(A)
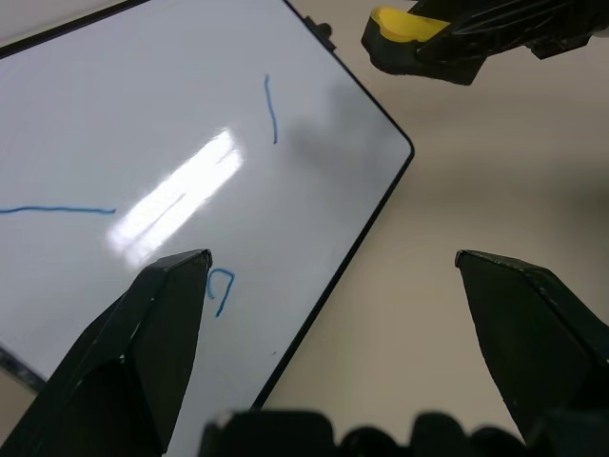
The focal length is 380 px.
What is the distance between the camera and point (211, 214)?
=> Point (211, 214) is at a depth of 20.6 cm.
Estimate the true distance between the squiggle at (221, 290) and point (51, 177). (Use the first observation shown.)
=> The distance from the squiggle at (221, 290) to point (51, 177) is 9.6 cm.
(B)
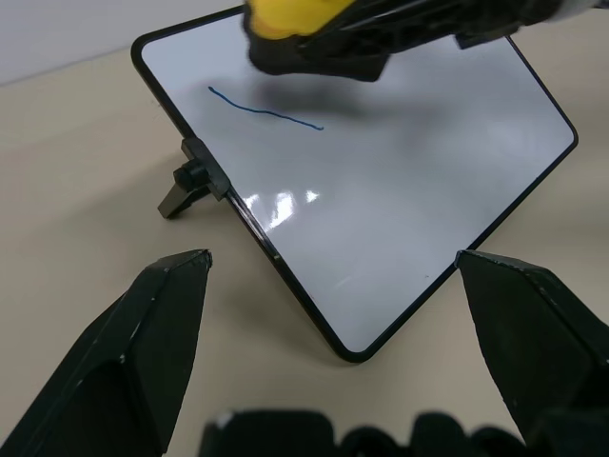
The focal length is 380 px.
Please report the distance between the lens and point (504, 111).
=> Point (504, 111) is at a depth of 26.7 cm.
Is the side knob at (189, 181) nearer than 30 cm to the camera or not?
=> yes
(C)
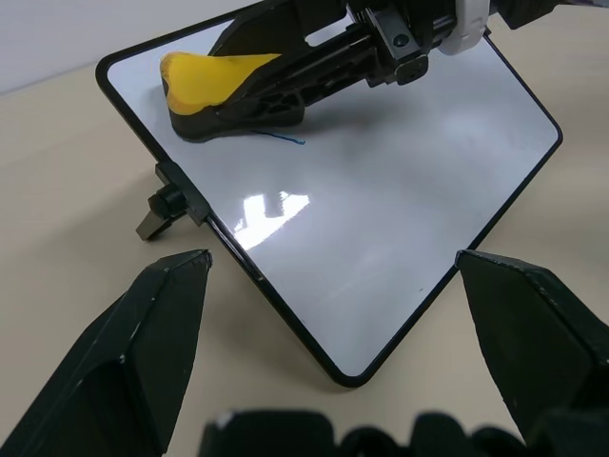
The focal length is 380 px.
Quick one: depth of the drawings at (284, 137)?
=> The range from the camera to the drawings at (284, 137) is 19.5 cm.
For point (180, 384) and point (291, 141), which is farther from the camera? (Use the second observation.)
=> From the camera's viewpoint, the farther of point (180, 384) and point (291, 141) is point (291, 141).
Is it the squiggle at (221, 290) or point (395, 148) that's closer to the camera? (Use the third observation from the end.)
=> Comparing the squiggle at (221, 290) and point (395, 148), the smaller distance from the camera belongs to the squiggle at (221, 290).
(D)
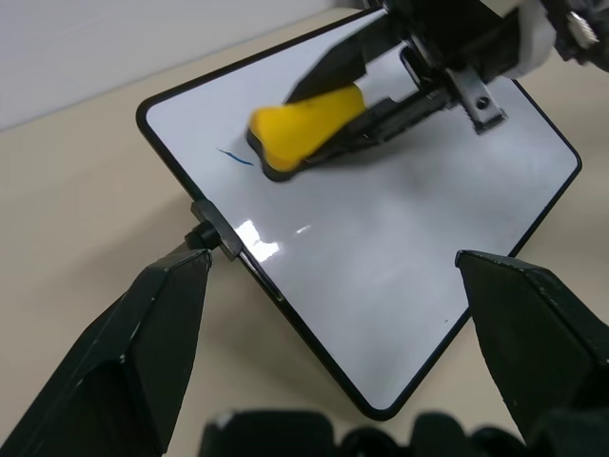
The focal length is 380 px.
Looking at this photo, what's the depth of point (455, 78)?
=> Along the camera's viewing axis, point (455, 78) is 16.9 cm out.
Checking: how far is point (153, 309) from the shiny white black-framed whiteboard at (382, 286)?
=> The distance of point (153, 309) from the shiny white black-framed whiteboard at (382, 286) is about 14.4 cm.
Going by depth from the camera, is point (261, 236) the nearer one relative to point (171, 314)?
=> no
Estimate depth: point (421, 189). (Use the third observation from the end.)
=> From where the picture was taken, point (421, 189) is about 22.0 cm away.
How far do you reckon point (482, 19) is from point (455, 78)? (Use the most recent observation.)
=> The distance of point (482, 19) from point (455, 78) is about 2.5 cm.
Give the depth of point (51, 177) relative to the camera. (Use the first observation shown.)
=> In camera coordinates, point (51, 177) has a depth of 17.4 cm.
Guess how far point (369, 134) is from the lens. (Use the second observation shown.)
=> The z-distance from the camera to point (369, 134) is 21.6 cm.
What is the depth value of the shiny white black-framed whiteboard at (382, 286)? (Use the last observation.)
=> The estimated depth of the shiny white black-framed whiteboard at (382, 286) from the camera is 19.4 cm.
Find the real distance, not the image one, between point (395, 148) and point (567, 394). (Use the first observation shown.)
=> Going straight from point (395, 148) to point (567, 394) covers 25.8 cm.
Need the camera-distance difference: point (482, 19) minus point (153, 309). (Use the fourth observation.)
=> Subtracting the depth of point (153, 309) from that of point (482, 19) gives 8.9 cm.
